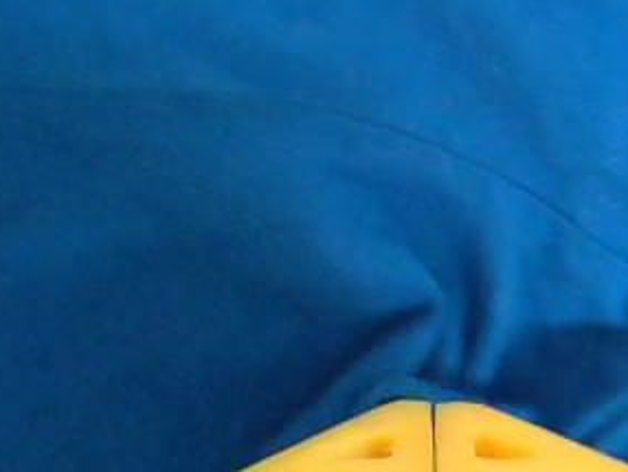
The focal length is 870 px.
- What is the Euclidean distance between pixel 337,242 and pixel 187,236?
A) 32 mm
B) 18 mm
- B) 18 mm
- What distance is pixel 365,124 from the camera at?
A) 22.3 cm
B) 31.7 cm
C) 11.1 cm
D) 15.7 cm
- C) 11.1 cm
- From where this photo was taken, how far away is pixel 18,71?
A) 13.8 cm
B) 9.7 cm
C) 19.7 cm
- B) 9.7 cm
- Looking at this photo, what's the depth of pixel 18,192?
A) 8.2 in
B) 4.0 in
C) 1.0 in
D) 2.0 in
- B) 4.0 in
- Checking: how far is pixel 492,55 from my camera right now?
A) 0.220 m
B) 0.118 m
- B) 0.118 m
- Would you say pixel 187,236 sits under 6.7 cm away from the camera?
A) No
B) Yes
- A) No
